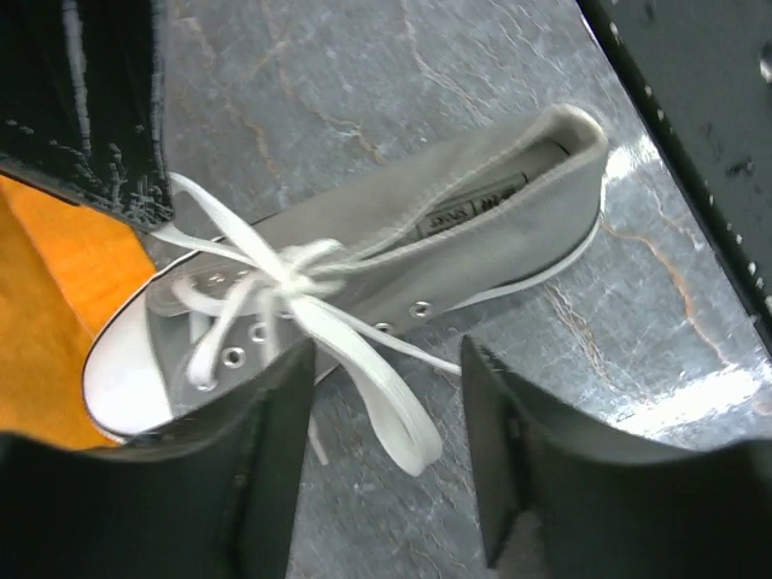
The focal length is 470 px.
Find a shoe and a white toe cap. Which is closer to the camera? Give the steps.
Shoe: pixel (478, 217), depth ~ 15.6 cm
White toe cap: pixel (124, 392), depth ~ 20.9 cm
Depths: 15.6 < 20.9
Closer to the camera: shoe
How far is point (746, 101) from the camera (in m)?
0.190
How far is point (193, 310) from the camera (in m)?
0.204
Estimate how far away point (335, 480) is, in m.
0.225
